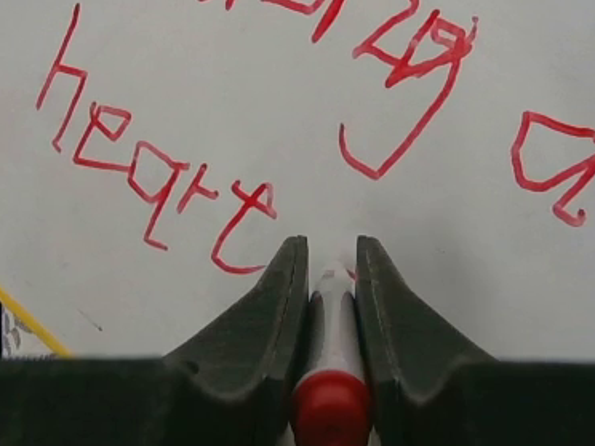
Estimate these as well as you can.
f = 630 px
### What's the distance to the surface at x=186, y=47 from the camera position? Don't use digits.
Twenty-one centimetres.

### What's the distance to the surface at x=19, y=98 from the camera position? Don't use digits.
Twenty-six centimetres.

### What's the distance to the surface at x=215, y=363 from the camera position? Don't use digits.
Eight centimetres.

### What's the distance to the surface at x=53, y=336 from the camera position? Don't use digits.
Twenty-nine centimetres.

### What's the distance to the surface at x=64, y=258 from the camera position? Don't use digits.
Twenty-seven centimetres.

